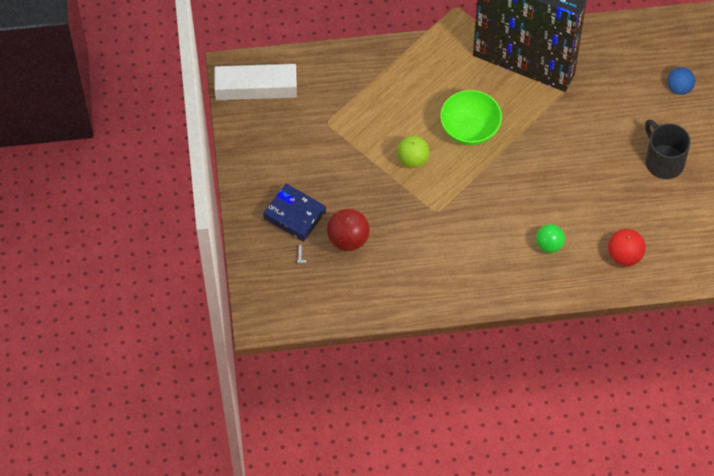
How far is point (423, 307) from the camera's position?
163.84 inches

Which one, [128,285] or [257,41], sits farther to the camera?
[257,41]

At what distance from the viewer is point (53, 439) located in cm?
505.4

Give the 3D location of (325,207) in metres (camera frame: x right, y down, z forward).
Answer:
(-0.063, -0.060, 4.244)

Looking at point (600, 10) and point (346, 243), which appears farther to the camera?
point (600, 10)

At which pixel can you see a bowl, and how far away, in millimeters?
(471, 117), 4360 millimeters

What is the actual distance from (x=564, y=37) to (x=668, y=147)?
32.2cm

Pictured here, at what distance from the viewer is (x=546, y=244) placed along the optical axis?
4176 millimetres

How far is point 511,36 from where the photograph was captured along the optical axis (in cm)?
431.0

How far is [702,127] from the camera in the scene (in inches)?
171.30

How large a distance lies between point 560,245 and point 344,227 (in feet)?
1.39

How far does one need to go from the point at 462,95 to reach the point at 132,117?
4.529 ft

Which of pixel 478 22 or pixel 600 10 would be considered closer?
pixel 478 22

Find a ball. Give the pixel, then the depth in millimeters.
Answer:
(681, 81), 4342 millimeters

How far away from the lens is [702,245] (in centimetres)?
422.2

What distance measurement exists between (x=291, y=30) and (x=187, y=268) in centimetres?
74.4

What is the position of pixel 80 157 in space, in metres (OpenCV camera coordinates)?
(-0.702, -0.205, 5.419)

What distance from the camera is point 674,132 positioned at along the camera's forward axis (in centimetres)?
427.8

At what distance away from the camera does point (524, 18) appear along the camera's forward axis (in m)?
4.24
